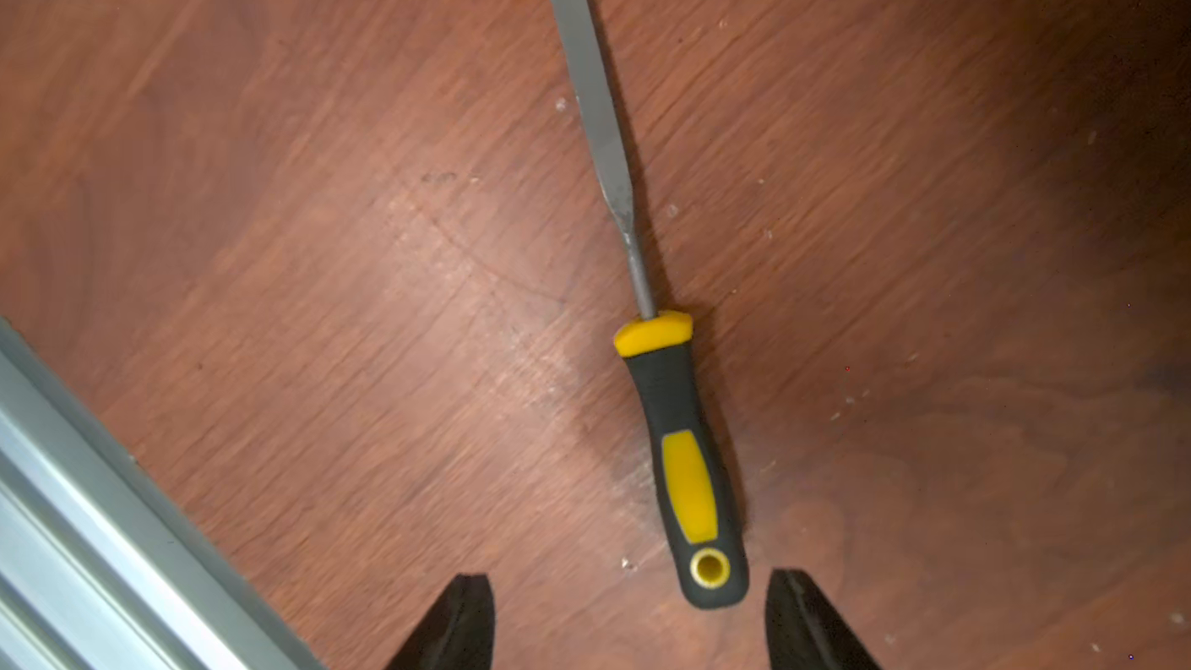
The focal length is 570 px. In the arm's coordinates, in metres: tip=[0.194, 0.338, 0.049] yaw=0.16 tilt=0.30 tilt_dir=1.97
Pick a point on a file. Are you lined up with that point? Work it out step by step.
File: at (675, 438)
Where the gripper would land: (653, 503)
Error right in the picture ≈ 0.004 m
Error up in the picture ≈ 0.014 m
Picture right, in the arm's axes = (cos(yaw), sin(yaw)) = (cos(0.16), sin(0.16)) = (0.987, 0.159)
Picture up, in the arm's axes = (-sin(yaw), cos(yaw)) = (-0.159, 0.987)
Move = error right × picture right + error up × picture up = 0.004 × (0.987, 0.159) + 0.014 × (-0.159, 0.987) = (0.002, 0.014) m
New position = tip + move = (0.194, 0.338) + (0.002, 0.014) = (0.196, 0.352) m
Distance to move = √(0.002² + 0.014²) = 0.014 m
Lined up (within 0.02 m)? 0.014 < 0.02, so yes
